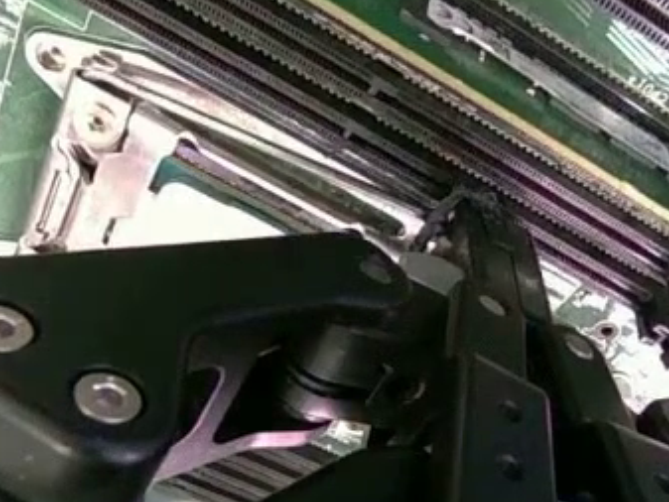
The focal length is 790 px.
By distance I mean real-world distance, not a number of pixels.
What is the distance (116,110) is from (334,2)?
2.50 inches

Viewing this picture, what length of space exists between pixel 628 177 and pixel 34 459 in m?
0.088

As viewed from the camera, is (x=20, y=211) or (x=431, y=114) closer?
(x=431, y=114)

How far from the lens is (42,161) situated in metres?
0.172

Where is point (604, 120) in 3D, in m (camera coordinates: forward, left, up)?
(0.124, -0.043, 0.021)

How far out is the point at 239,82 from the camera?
148 millimetres

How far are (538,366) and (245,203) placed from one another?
0.236 ft

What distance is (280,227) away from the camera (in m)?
0.162

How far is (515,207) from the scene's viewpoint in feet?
0.503

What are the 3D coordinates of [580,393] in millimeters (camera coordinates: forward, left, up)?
(109, -35, -20)

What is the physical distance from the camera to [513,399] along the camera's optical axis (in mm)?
92

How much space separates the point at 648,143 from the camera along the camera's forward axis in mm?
127

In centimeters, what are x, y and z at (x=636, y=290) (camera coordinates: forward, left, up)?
(15.8, -6.3, -0.8)

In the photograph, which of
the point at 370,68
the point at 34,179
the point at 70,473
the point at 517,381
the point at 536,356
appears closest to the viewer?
the point at 70,473

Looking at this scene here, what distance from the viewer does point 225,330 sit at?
9.3 centimetres

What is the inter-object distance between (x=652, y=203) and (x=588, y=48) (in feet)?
0.116

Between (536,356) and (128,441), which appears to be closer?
(128,441)

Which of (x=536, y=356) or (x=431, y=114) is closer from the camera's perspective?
(x=536, y=356)

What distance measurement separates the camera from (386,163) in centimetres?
15.3

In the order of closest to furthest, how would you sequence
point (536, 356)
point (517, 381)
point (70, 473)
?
point (70, 473), point (517, 381), point (536, 356)

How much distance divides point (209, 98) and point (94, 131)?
0.023 metres

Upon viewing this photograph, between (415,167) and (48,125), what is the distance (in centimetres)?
7.5

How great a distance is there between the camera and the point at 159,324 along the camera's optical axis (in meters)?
0.087
